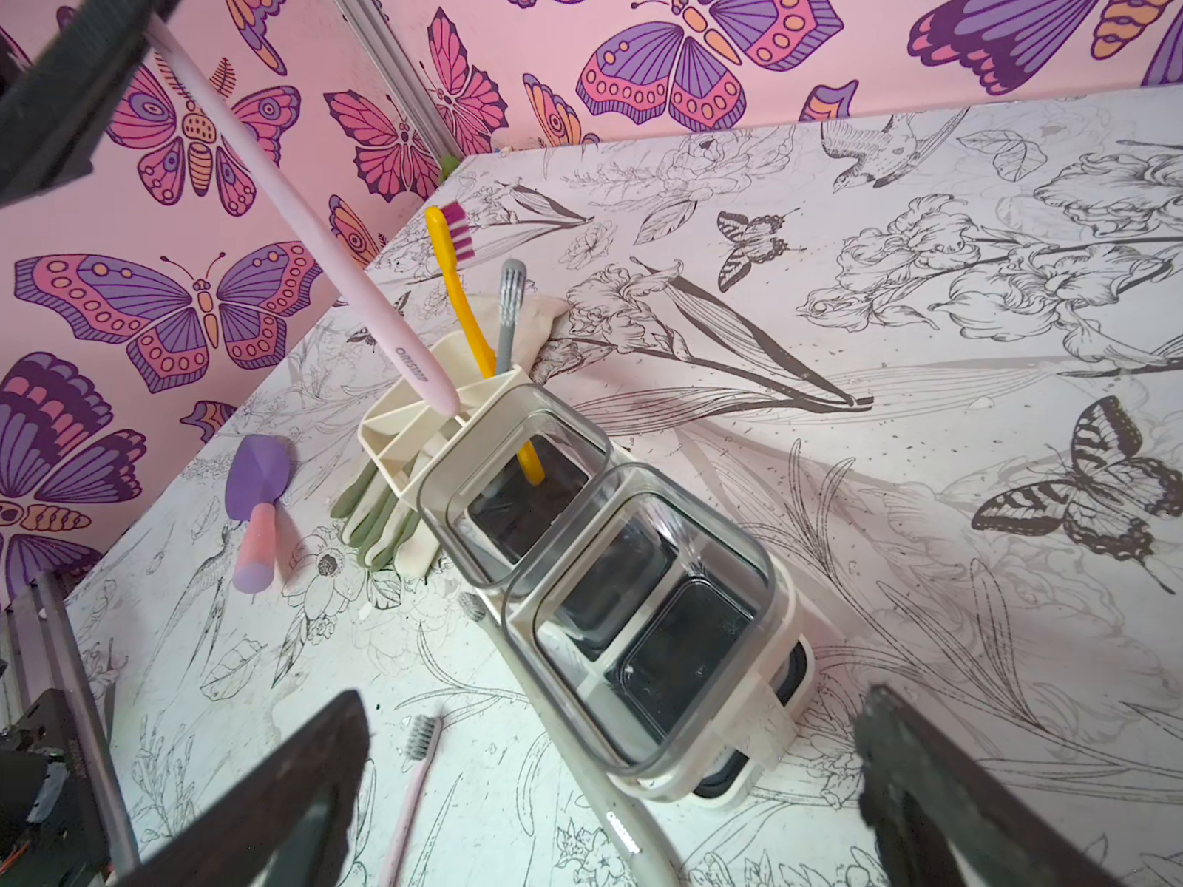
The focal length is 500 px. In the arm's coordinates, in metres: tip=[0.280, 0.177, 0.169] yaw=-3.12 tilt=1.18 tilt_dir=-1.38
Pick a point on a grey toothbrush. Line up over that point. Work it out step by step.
Grey toothbrush: pixel (625, 820)
Spot straight below the gripper: (701, 771)
Offset right in the image ≈ -0.058 m
Offset up in the image ≈ -0.005 m
Image right, in the arm's axes = (cos(yaw), sin(yaw)) = (cos(-3.12), sin(-3.12)) = (-1.000, -0.022)
Image up, in the arm's axes = (-sin(yaw), cos(yaw)) = (0.022, -1.000)
Move = offset right · image right + offset up · image up = -0.058 · (-1.000, -0.022) + (-0.005) · (0.022, -1.000) = (0.058, 0.006) m
Goal = tip + move = (0.280, 0.177) + (0.058, 0.006) = (0.338, 0.183) m
Distance to move = √(0.058² + 0.006²) = 0.058 m
Lined up before moving (within 0.02 m)? 0.058 ≥ 0.02, so no
